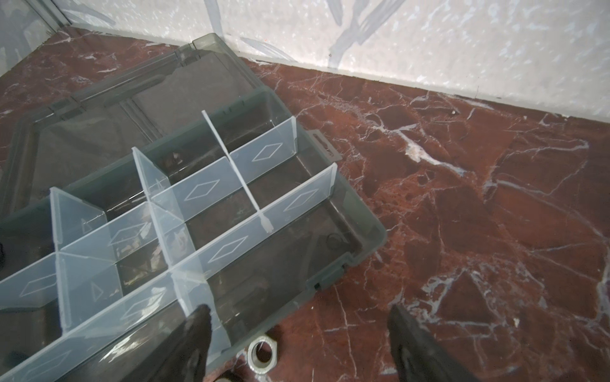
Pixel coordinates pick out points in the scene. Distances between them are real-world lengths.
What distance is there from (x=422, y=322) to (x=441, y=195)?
118 millimetres

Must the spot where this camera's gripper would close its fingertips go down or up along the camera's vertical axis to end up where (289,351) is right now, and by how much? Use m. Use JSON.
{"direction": "down", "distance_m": 0.071}

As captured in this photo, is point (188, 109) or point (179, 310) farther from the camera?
point (188, 109)

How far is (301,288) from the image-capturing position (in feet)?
0.64

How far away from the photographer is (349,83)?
0.30 m

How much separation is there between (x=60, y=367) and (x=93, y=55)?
0.45 m

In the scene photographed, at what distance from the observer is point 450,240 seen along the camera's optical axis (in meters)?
0.21

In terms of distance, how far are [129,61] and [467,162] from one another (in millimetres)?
520

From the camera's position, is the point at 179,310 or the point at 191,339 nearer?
the point at 191,339

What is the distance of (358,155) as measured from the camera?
25.3 cm

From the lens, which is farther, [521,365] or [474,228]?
[474,228]

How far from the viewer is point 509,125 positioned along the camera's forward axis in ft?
0.84

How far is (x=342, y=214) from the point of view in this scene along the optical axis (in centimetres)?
22.0

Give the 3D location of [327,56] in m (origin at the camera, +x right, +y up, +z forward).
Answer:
(0.048, 0.199, 0.336)

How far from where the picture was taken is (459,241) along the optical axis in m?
0.20

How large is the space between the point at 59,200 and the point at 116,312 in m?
0.11

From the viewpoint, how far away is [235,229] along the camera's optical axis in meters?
0.18

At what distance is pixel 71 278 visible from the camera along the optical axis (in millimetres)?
168

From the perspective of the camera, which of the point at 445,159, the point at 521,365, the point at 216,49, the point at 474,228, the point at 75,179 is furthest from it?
the point at 216,49

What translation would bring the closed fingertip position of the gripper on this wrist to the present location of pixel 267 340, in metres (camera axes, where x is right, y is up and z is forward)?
(-0.022, -0.061, 0.079)

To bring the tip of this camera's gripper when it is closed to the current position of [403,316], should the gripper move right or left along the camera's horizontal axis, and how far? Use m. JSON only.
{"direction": "right", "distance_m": 0.042}

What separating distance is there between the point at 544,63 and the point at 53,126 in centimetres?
65.0

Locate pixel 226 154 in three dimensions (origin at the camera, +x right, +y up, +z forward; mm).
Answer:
(-68, 34, 209)

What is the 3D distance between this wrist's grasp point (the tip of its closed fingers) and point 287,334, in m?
0.11

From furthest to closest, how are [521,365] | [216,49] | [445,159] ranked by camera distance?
1. [216,49]
2. [445,159]
3. [521,365]

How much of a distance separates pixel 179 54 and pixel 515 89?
50.2 centimetres

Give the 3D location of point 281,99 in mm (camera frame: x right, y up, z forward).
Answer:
(-21, 122, 300)
